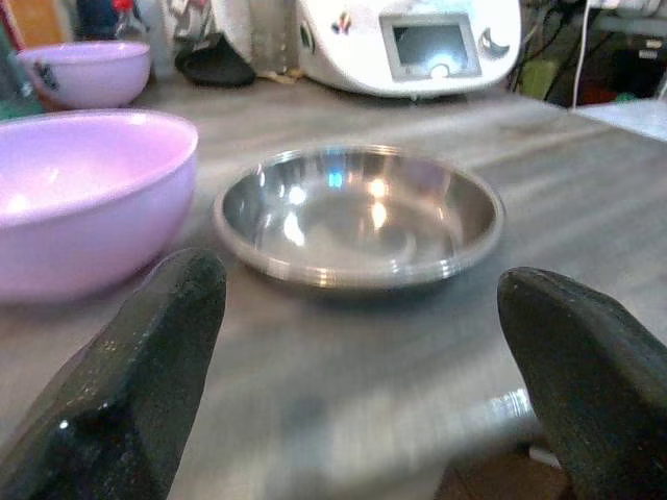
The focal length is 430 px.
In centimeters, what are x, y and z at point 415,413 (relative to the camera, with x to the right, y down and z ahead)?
(3.0, 6.2, 15.9)

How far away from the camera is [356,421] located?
0.156 meters

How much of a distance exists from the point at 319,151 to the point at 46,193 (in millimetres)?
167

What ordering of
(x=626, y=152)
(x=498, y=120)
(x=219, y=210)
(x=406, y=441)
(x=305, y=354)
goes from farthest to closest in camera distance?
(x=498, y=120)
(x=626, y=152)
(x=219, y=210)
(x=305, y=354)
(x=406, y=441)

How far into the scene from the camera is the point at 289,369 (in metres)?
0.175

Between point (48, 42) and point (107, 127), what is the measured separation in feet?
1.293

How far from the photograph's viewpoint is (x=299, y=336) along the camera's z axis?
18.9cm

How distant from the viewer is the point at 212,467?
14.0cm

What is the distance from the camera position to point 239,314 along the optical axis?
7.91 inches

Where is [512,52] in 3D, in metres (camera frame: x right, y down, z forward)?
(0.222, -0.248, 0.527)

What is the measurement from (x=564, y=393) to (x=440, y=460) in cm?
8.9

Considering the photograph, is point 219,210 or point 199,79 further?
point 199,79

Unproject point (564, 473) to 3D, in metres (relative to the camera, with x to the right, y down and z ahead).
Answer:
(0.041, 0.040, 0.076)

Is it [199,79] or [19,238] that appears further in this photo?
[199,79]

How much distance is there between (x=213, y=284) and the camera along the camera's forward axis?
0.297ft

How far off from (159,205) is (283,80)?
477mm

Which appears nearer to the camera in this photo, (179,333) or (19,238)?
(179,333)

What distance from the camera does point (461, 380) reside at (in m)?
0.170

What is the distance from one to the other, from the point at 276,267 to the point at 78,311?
0.100m

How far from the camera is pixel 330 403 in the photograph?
6.37 inches

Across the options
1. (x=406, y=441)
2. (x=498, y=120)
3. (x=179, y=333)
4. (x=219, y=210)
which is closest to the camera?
(x=179, y=333)

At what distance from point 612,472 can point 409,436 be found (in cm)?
9.4

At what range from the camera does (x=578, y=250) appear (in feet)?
0.803
